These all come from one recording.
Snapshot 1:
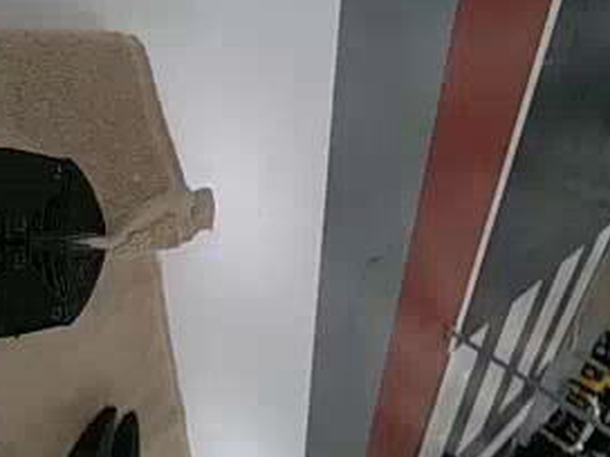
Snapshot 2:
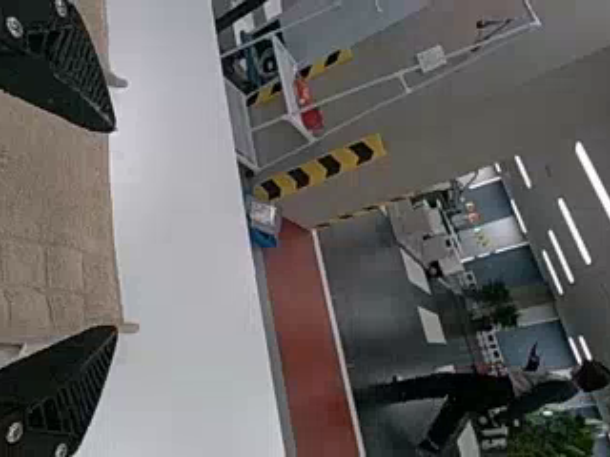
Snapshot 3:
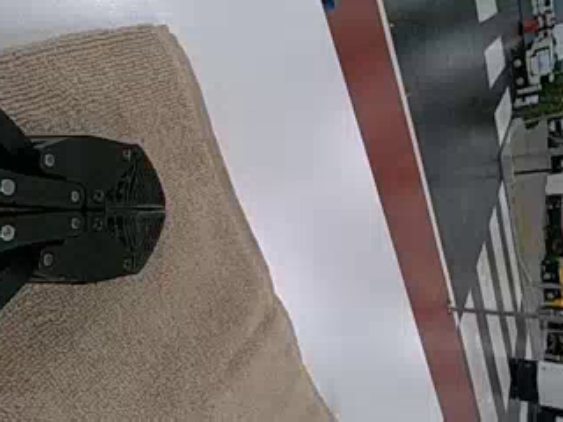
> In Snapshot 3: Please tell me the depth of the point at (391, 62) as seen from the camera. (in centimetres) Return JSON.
{"estimate_cm": 268.6}
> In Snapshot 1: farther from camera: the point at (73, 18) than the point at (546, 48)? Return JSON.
{"estimate": false}
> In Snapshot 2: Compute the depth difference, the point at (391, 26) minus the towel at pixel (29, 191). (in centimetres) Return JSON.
{"estimate_cm": 207.0}
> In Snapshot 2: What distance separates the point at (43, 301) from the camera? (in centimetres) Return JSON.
{"estimate_cm": 24.5}
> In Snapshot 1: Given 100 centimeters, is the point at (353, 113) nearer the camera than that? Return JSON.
{"estimate": false}
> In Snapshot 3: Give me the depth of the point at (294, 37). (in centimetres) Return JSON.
{"estimate_cm": 34.7}
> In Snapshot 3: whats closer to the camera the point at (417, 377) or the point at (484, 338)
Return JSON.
{"estimate": "point at (417, 377)"}
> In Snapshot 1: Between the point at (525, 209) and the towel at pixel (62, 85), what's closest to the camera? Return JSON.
{"estimate": "towel at pixel (62, 85)"}
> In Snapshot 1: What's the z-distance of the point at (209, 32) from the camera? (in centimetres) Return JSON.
{"estimate_cm": 37.1}
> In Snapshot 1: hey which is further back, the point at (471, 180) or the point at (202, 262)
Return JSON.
{"estimate": "point at (471, 180)"}
